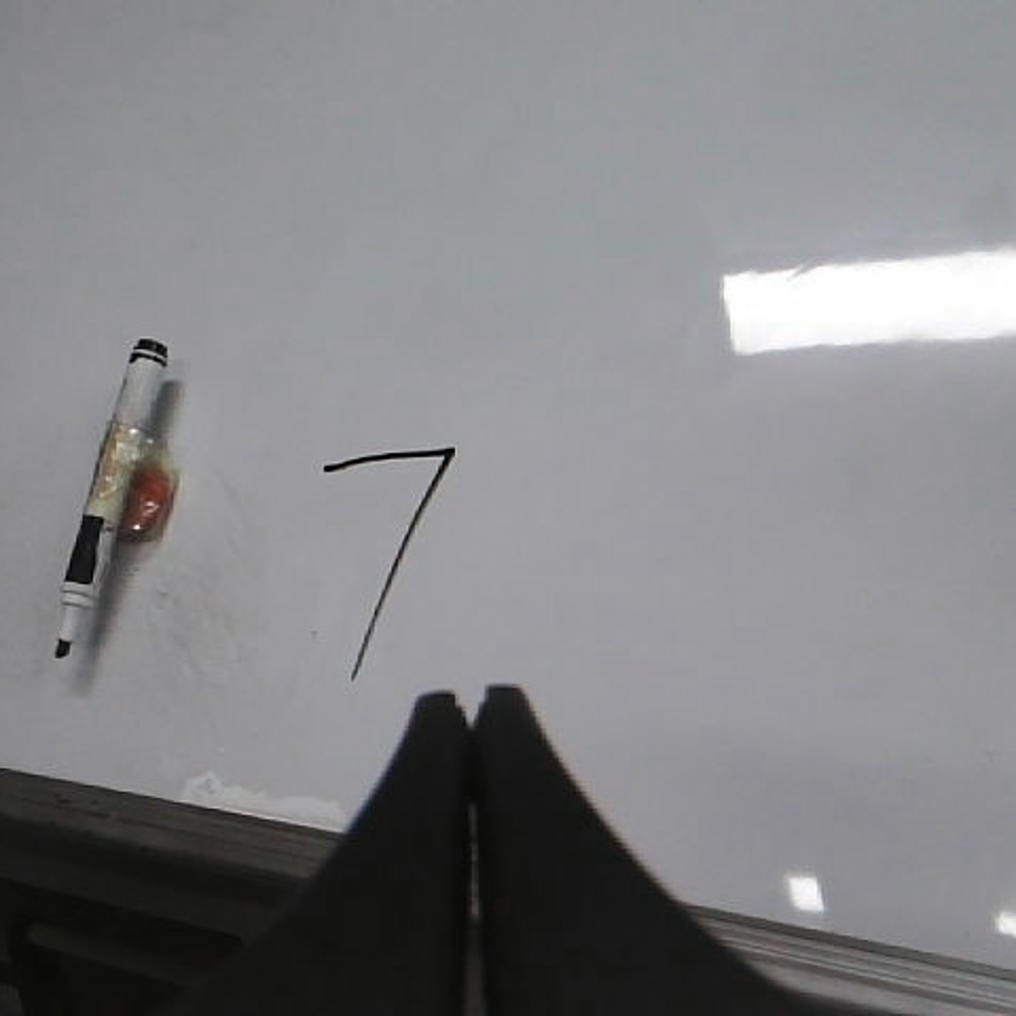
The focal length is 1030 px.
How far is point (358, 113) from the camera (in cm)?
47.5
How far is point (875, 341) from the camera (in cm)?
34.7
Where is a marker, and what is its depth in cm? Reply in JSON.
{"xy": [125, 439], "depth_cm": 43.3}
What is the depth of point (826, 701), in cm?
31.6
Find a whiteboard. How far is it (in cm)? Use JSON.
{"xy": [807, 597], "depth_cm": 32.8}
